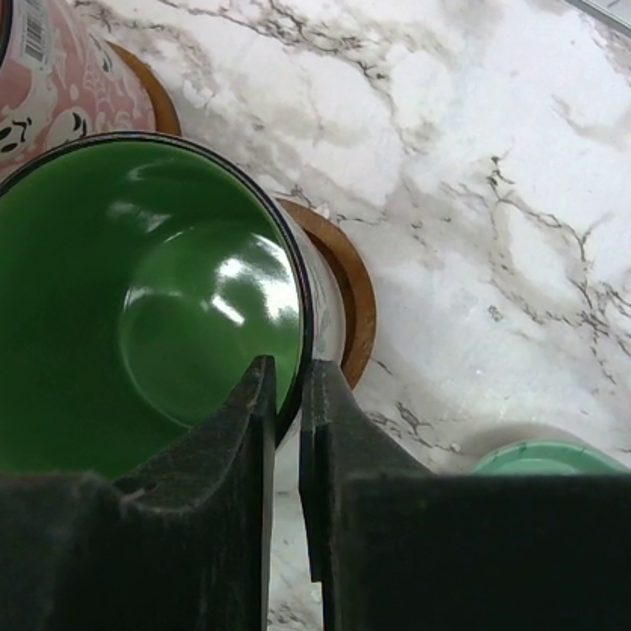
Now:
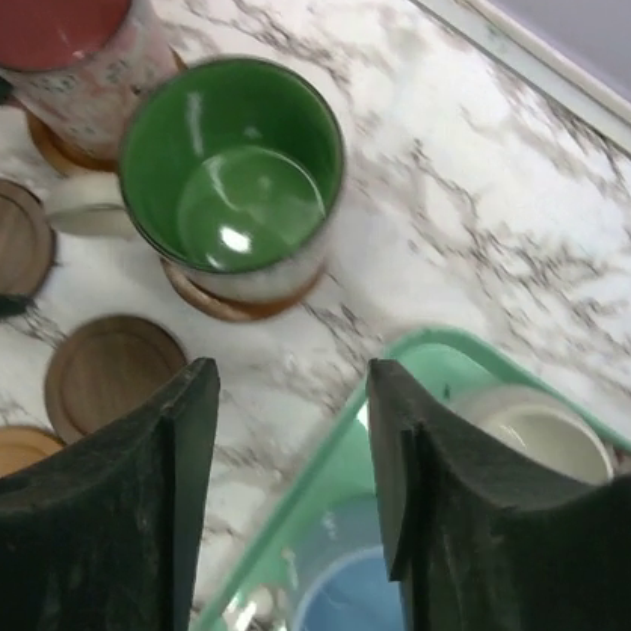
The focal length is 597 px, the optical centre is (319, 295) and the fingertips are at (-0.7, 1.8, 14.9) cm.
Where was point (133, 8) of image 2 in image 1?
[14, 40]
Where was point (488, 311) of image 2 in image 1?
[611, 403]
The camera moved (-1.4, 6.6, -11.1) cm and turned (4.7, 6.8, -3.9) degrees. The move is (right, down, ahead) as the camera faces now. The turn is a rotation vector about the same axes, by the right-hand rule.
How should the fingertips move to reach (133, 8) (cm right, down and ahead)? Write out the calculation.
Same point in image 1: (14, 40)
Lens distortion: small
Without the rotation = (14, 40) rotated by (-4.7, -6.8, 3.9) degrees = (-51, 58)
Shift in x = -51 - 133 = -184 px
Pixels from centre = -51 - 319 = -370 px
Depth = (focal length * move right - pixels from centre * move ahead) / shift = (597 * (-1.4) - (-370) * (-11.1)) / (-184) = (-835.8 - 4107) / (-184) = -4942.8 / (-184) = 26.9 cm
Right of the camera ≈ -8.5 cm
Down from the camera ≈ -13.1 cm
From the fingertips = (right, down, depth) - fingertips = (-8.5, -13.1, 26.9) - (-0.7, 1.8, 14.9) = (-7.8, -14.9, 12.0) cm
Is that point where the fingertips would close? no
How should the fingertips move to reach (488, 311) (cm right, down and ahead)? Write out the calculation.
Same point in image 1: (611, 403)
Lens distortion: small
Without the rotation = (611, 403) rotated by (-4.7, -6.8, 3.9) degrees = (523, 465)
Shift in y = 465 - 311 = 154 px
Pixels from centre = 465 - 295 = 170 px
Depth = (focal length * move down - pixels from centre * move ahead) / shift = (597 * 6.6 - 170 * (-11.1)) / 154 = (3940.2 - (-1887)) / 154 = 5827.2 / 154 = 37.8 cm
Right of the camera = (x - centre x) * depth / focal length = (488 - 319) * 37.8 / 597 = 10.7 cm
Down from the camera = (y - centre y) * depth / focal length = (311 - 295) * 37.8 / 597 = 1.0 cm
From the fingertips = (right, down, depth) - fingertips = (10.7, 1.0, 37.8) - (-0.7, 1.8, 14.9) = (11.4, -0.8, 22.9) cm
Is that point where the fingertips would close? no
